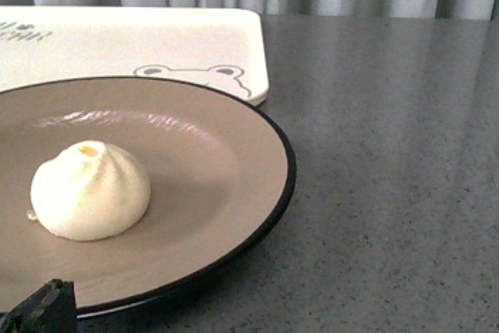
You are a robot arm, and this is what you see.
**Question:** Is the width of the bun small enough for fingers that open to 34 mm?
**Answer:** No.

**Question:** Does moving the tray at (51, 51) to where the bun is mean moving it farther from the camera or closer to the camera?
**Answer:** closer

**Question:** quick one: in the image, would the bun go down or up to get to the tray at (51, 51)?
**Answer:** up

**Question:** Considering only horizontal position, should the bun be moved right or left to be centred in the frame?
**Answer:** right

